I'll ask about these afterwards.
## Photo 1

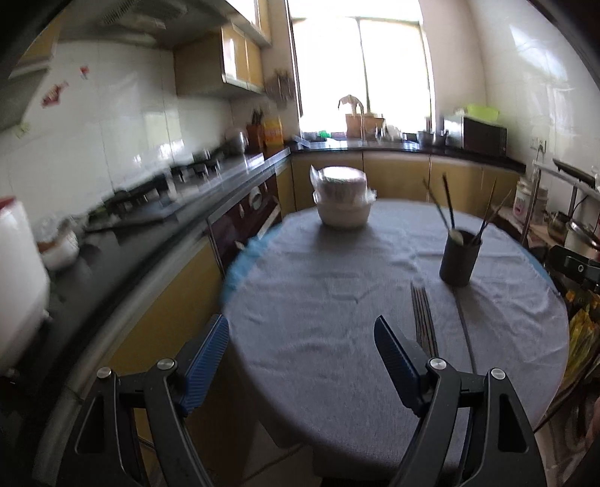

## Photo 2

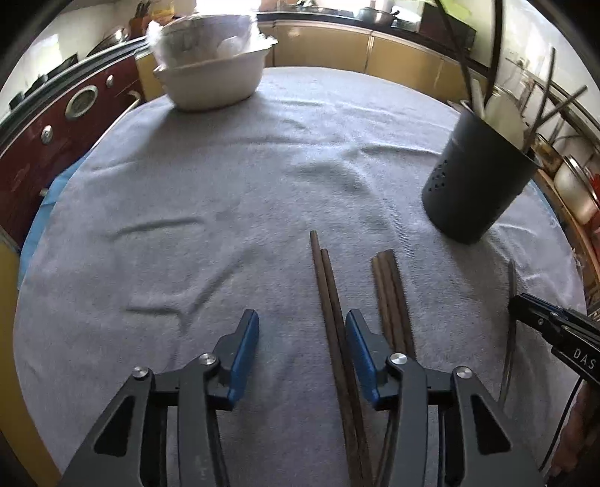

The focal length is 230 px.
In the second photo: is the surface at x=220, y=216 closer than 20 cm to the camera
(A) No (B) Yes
B

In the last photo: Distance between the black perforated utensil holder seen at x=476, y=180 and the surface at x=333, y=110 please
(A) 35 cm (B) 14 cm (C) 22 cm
C

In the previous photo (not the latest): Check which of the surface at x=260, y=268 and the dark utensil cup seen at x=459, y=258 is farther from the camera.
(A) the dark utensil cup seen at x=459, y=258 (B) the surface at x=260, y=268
B

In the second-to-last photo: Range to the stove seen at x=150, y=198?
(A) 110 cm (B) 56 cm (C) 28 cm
B

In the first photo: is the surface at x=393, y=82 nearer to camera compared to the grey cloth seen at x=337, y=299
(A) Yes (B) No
B

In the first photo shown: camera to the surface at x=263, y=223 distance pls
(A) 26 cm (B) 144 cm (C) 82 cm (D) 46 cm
C

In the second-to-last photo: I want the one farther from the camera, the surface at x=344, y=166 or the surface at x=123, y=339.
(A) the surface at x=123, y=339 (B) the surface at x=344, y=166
B

